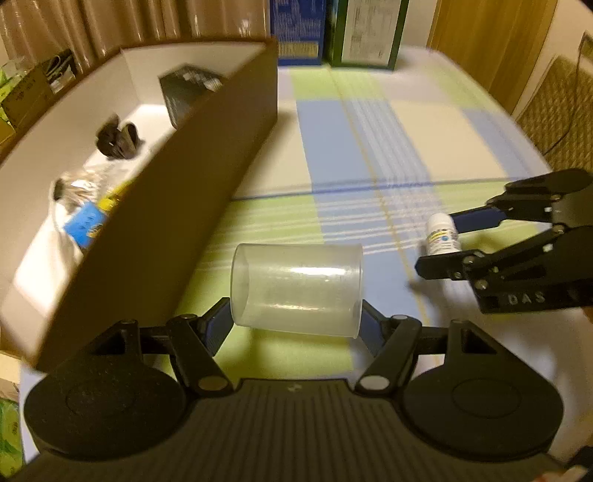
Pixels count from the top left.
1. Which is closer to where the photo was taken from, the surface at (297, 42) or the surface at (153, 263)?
The surface at (153, 263)
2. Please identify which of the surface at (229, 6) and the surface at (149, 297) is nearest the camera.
The surface at (149, 297)
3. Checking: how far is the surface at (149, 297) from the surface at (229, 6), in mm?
1427 mm
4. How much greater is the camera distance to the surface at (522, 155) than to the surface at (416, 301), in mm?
118 mm
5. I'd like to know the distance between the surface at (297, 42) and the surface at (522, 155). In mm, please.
429 mm
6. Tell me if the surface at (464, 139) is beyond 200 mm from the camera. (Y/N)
Y
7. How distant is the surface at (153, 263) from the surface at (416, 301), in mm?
205 mm
